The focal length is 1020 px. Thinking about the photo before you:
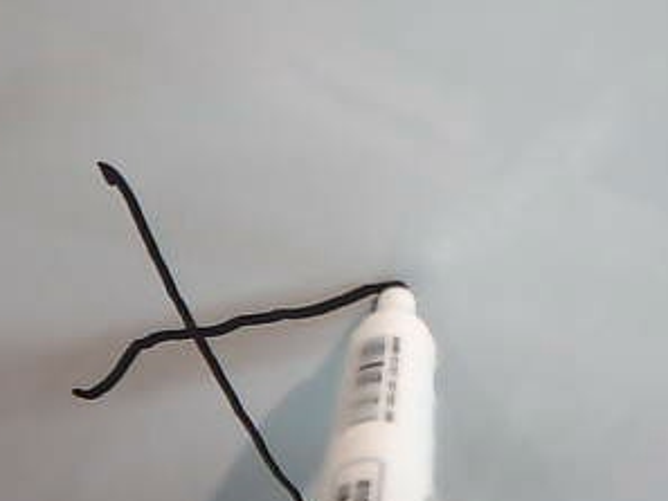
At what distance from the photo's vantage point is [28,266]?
220mm

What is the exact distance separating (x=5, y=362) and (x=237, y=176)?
7.3 cm

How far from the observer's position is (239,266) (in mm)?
205

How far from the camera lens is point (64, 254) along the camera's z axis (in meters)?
0.22

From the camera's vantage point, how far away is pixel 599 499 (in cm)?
19.0

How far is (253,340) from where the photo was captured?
0.21 metres

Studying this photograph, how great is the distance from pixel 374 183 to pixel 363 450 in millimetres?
75

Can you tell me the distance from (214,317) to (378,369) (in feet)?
0.26

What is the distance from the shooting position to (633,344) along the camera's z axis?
0.18 meters

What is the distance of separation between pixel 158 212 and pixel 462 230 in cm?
6.1

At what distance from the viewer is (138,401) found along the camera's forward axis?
0.22 meters

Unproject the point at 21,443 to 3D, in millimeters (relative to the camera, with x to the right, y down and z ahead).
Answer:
(-68, 42, 240)

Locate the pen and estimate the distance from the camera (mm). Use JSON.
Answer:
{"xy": [365, 470], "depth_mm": 120}

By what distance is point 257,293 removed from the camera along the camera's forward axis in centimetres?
20.6

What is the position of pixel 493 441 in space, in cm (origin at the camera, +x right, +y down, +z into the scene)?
(3.0, 3.6, 19.5)
